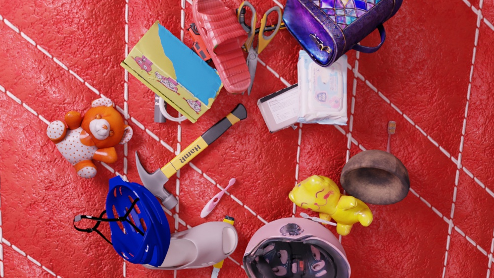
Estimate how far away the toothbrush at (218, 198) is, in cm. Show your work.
Edges: (233, 178), (200, 217)
Physical span across the view ~ 13.2 cm
Span in pixels = sqrt((233 - 200)**2 + (217 - 178)**2) = 51 px
Focal length ~ 450 px
Distance = focal length * physical span / span in pixels = 450 * 13.2 / 51 = 116.5 cm
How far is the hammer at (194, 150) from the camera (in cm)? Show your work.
Edges: (242, 104), (162, 204)
Physical span across the view ~ 32.3 cm
Span in pixels = sqrt((242 - 162)**2 + (204 - 104)**2) = 128 px
Distance = focal length * physical span / span in pixels = 450 * 32.3 / 128 = 113.6 cm
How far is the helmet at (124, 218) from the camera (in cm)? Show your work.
Edges: (78, 215), (160, 265)
Physical span across the view ~ 22.8 cm
Span in pixels = sqrt((160 - 78)**2 + (265 - 215)**2) = 96 px
Distance = focal length * physical span / span in pixels = 450 * 22.8 / 96 = 106.9 cm
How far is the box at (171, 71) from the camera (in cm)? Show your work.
Edges: (136, 43), (212, 105)
Physical span across the view ~ 22.8 cm
Span in pixels = sqrt((212 - 136)**2 + (105 - 43)**2) = 98 px
Distance = focal length * physical span / span in pixels = 450 * 22.8 / 98 = 104.7 cm
